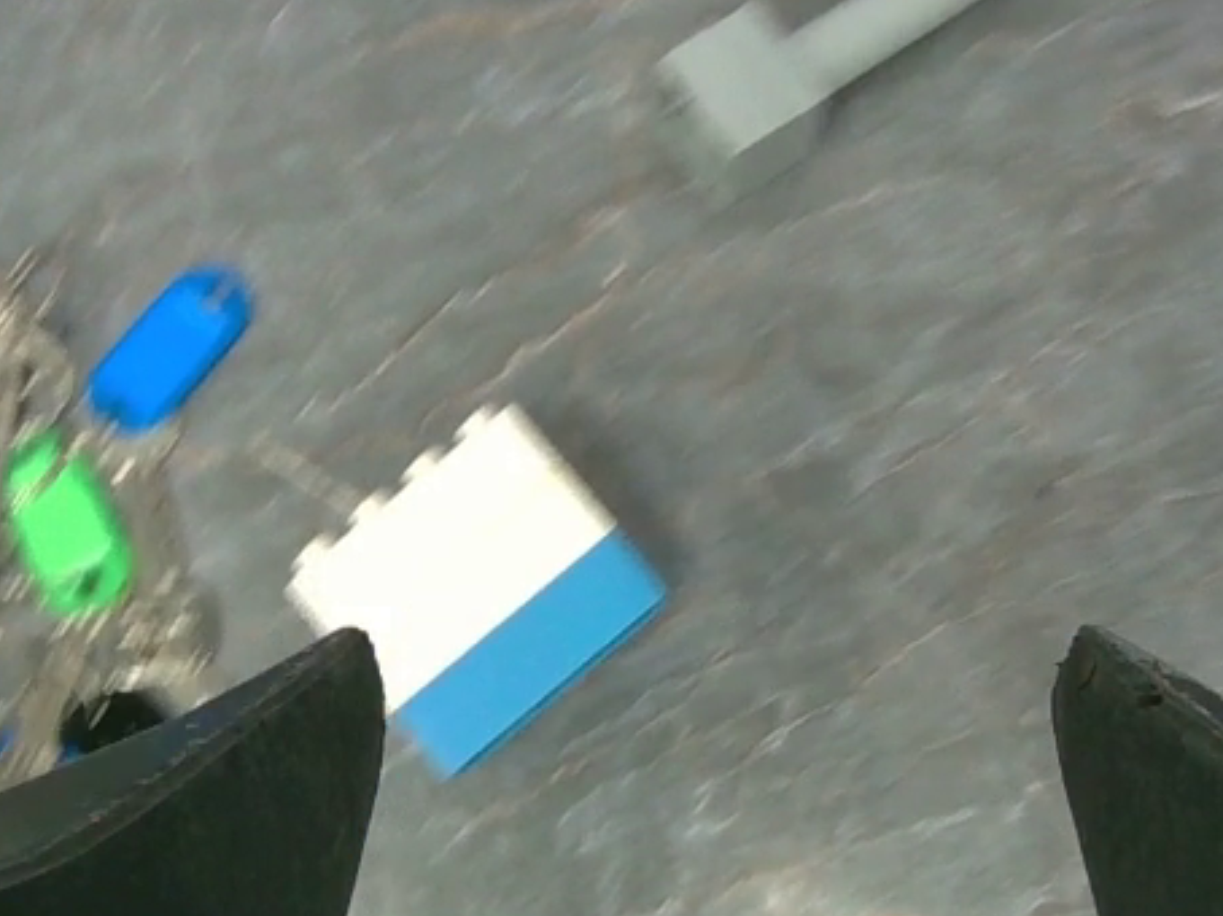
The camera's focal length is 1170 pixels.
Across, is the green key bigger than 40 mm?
no
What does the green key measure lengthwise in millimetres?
49
